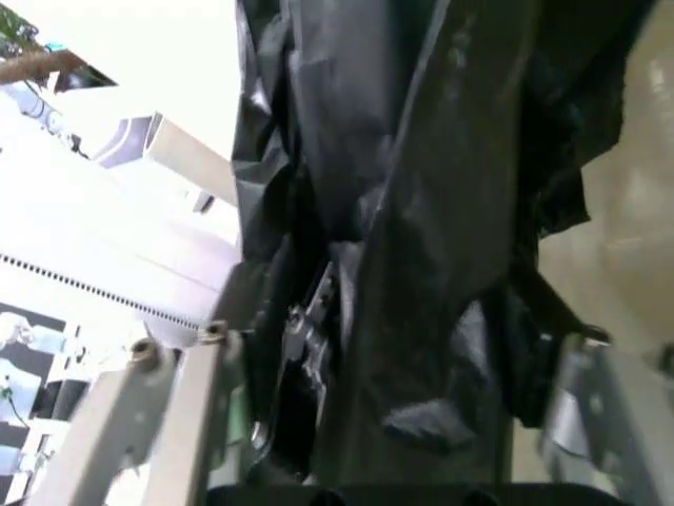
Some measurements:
The depth at point column 47, row 93 is 1606 millimeters.
The distance from the camera to point column 196, row 302 exceeds that to point column 259, row 142 by 1049 millimeters.
Relative to the camera, point column 41, row 387 sits at a depth of 1758 millimeters.
Point column 47, row 93 lies at a distance from point column 100, row 312 of about 1106 millimeters.
Seen from the camera, point column 100, row 312 lies at a depth of 1046 millimeters.
Of the pair point column 156, row 231 and point column 220, row 104, the one farther out is point column 156, row 231.
The actual distance between point column 220, row 104 and point column 196, row 302 is close to 716 millimeters.
